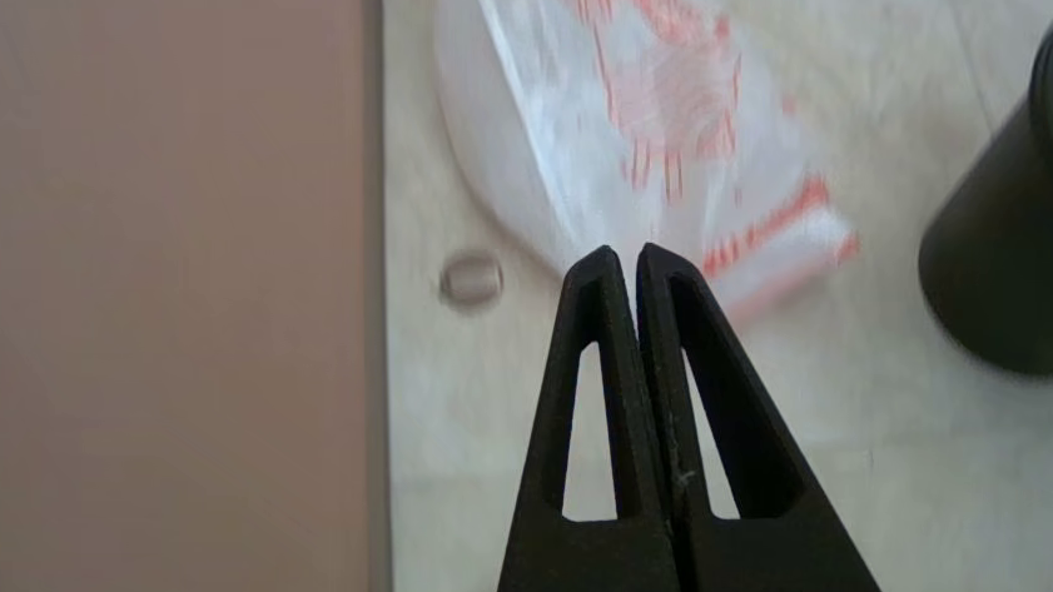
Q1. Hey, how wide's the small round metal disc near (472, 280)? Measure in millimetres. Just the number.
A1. 62

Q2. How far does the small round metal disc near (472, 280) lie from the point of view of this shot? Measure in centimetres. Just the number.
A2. 76.3

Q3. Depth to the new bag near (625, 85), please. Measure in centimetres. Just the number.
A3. 71.7

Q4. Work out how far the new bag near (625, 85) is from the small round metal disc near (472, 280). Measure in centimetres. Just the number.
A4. 22.6

